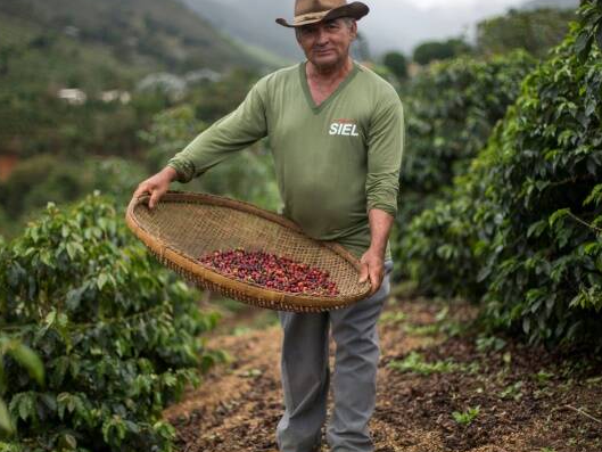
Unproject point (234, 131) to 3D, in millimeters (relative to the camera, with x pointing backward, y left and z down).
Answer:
(-3331, 298, -427)

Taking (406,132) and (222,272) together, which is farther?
(406,132)

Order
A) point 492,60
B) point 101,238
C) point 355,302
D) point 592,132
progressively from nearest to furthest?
point 355,302
point 592,132
point 101,238
point 492,60

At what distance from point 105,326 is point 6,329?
1.65ft

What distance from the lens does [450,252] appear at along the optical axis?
5.72 meters

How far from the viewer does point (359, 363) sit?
10.4 ft

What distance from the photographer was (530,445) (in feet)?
10.5

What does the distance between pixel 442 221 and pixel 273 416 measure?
236cm

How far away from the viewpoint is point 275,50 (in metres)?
58.0

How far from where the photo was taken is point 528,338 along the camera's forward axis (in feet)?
14.6

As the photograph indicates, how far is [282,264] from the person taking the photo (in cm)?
325

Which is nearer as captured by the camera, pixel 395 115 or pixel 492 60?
pixel 395 115

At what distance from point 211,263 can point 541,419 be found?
1.73 meters

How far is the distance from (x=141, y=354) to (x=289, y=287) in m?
2.11

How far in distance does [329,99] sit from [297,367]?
119 centimetres

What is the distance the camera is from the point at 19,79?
33.2 ft

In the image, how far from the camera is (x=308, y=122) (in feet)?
10.2

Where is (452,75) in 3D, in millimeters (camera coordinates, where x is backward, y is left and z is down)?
(-7666, -1587, -1575)

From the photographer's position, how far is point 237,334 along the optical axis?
7620 millimetres

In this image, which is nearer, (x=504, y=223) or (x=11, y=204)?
(x=504, y=223)

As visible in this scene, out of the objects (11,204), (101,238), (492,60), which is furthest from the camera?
(11,204)

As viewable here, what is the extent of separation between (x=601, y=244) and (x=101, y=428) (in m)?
2.63

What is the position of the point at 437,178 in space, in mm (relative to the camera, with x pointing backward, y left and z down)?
(-7719, -1442, -504)
